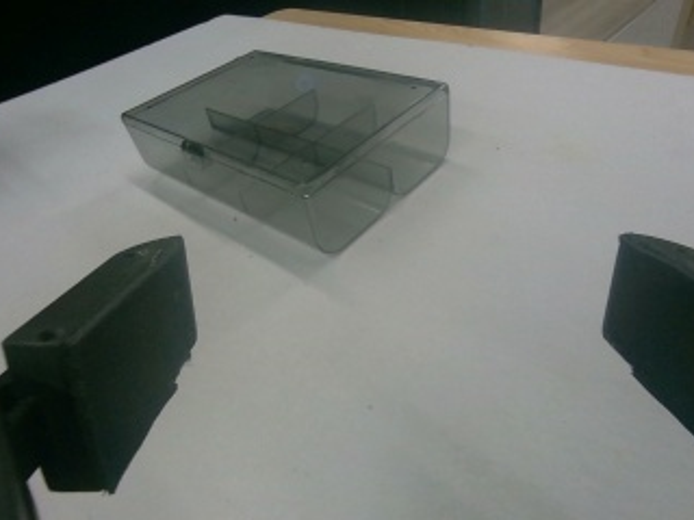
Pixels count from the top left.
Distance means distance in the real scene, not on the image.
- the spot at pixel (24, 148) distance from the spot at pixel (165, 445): 37 centimetres
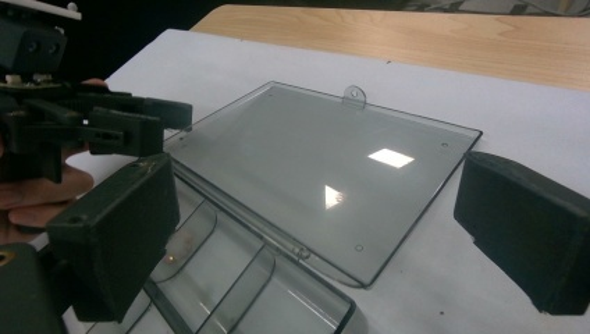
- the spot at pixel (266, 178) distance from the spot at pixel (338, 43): 19 centimetres
